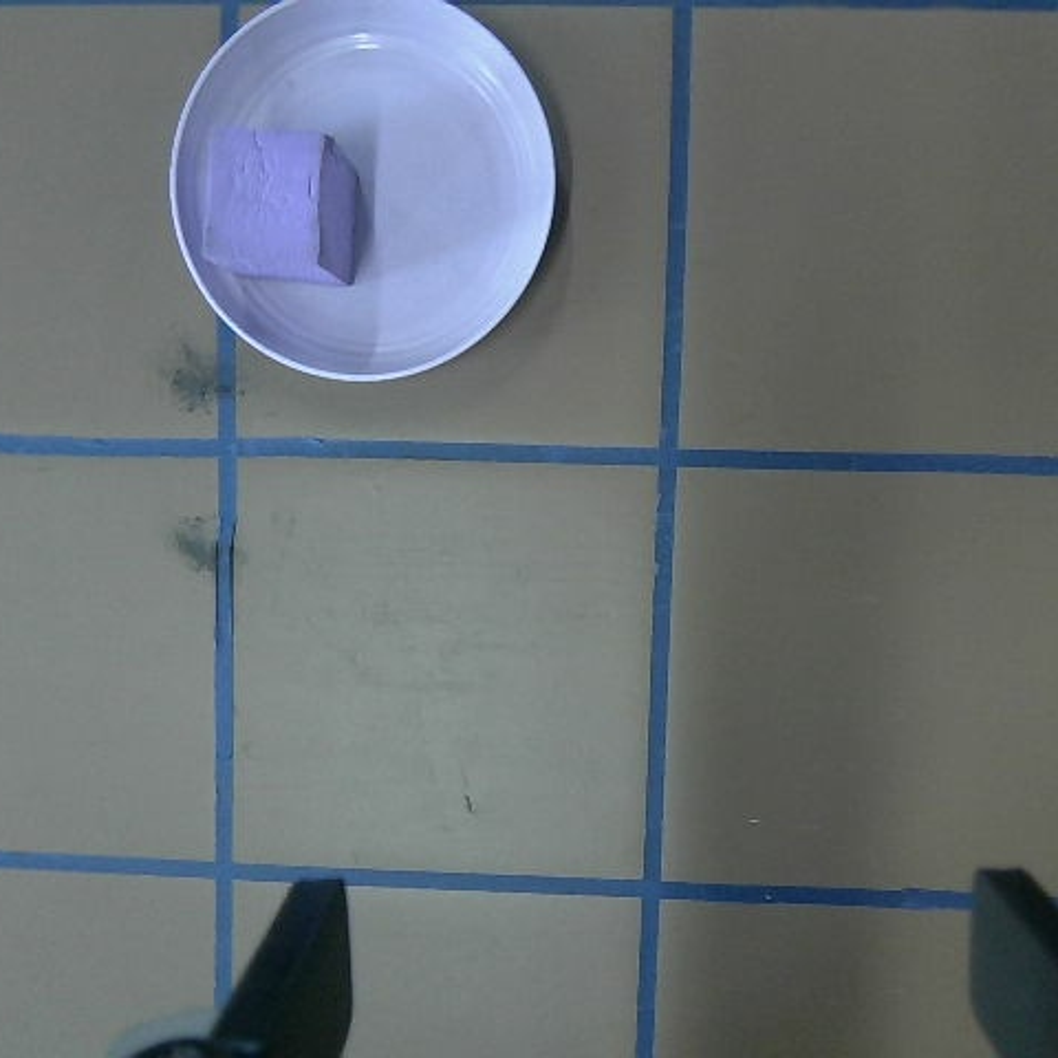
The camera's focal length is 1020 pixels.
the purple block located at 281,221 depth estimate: 49 cm
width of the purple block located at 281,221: 7 cm
